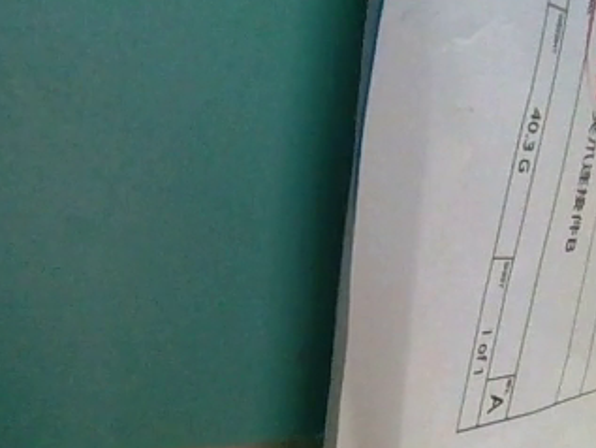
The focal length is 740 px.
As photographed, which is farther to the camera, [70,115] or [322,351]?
[322,351]

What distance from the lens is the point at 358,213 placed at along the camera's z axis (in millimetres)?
81

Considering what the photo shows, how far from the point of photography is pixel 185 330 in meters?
0.07

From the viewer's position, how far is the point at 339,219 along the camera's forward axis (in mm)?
82

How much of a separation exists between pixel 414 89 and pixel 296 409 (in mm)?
38

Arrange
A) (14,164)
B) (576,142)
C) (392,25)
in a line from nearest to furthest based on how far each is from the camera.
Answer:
1. (14,164)
2. (392,25)
3. (576,142)

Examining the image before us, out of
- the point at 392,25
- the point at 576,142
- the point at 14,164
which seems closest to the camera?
the point at 14,164

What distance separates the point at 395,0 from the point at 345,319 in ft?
0.11

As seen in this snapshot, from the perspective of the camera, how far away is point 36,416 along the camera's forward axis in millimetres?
63

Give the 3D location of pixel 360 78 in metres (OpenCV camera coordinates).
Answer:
(0.007, -0.015, 0.080)

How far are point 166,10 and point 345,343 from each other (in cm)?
4.1

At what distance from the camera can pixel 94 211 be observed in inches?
2.43

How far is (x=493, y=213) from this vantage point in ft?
0.32

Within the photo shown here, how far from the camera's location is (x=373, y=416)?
88 mm

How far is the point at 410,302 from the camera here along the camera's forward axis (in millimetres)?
90

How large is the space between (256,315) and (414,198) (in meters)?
0.02

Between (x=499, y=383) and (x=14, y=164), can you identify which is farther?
(x=499, y=383)

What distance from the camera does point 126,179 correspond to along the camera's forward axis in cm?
6.3

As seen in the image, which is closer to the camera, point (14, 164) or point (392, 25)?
point (14, 164)

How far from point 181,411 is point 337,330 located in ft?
0.07

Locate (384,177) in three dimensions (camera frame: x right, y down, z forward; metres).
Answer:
(0.010, -0.005, 0.083)

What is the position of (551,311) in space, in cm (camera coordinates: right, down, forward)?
(3.9, 1.3, 11.1)
